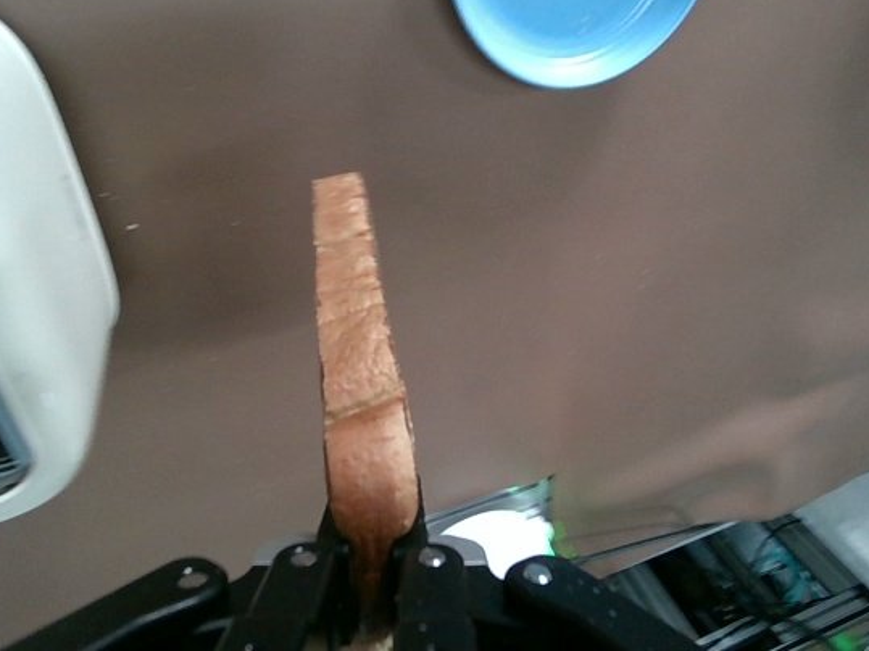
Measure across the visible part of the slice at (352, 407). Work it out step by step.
Physical span ≈ 1.7 cm
Edges: (323, 410), (406, 403)
Apparent span = √((406 − 323)² + (410 − 403)²) = 83 px
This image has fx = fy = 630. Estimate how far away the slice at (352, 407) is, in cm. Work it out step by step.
Depth = focal length × physical span ÷ apparent span = 630 × 1.7 ÷ 83 = 12.9 cm
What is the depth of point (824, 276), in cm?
68.0
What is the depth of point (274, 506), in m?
0.581
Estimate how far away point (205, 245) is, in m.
0.433
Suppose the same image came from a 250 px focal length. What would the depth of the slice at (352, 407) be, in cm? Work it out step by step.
Depth = focal length × physical span ÷ apparent span = 250 × 1.7 ÷ 83 = 5.1 cm
